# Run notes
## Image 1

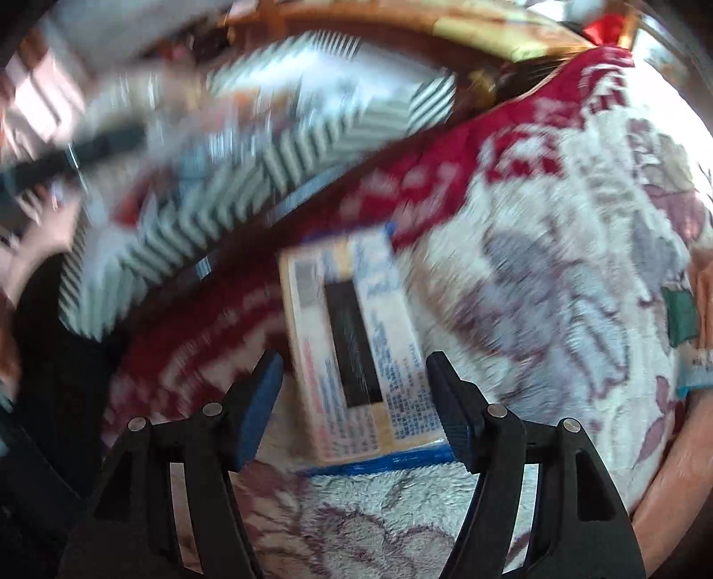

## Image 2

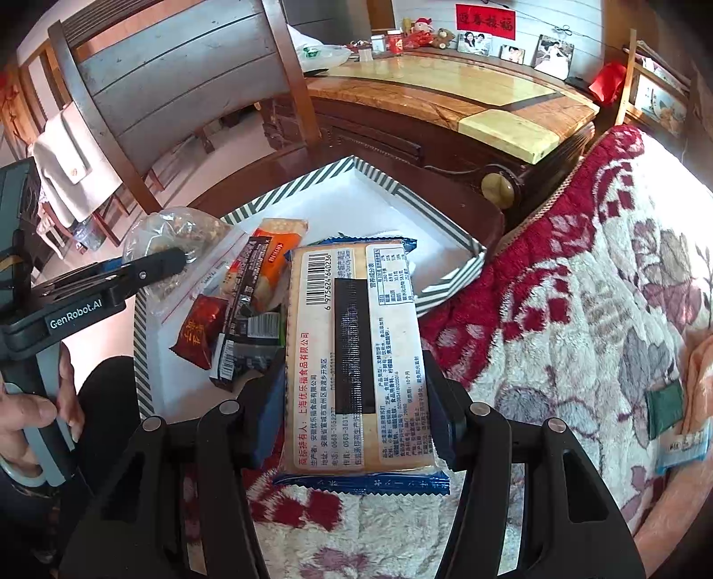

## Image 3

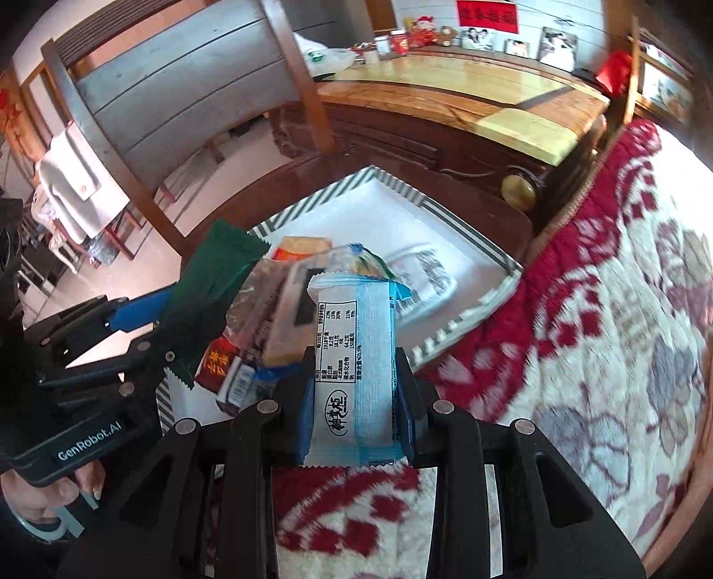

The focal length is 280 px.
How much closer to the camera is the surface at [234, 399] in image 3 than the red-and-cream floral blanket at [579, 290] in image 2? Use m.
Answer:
0.032
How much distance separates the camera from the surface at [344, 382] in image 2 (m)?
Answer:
0.102
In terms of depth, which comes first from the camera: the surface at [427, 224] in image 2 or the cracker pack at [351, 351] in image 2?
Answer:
cracker pack at [351, 351] in image 2
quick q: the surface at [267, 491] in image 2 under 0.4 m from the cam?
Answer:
yes
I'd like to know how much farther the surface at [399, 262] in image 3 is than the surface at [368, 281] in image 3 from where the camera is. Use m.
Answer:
0.123
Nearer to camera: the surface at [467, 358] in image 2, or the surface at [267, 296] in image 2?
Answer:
surface at [467, 358] in image 2
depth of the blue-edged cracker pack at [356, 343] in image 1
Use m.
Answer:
0.113
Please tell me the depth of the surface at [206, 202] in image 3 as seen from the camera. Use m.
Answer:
1.372
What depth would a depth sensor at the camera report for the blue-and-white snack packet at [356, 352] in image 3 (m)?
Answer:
0.101
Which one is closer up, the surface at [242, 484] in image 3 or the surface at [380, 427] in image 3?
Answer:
surface at [242, 484] in image 3
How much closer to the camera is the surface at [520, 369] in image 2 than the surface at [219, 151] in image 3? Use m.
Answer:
1.620
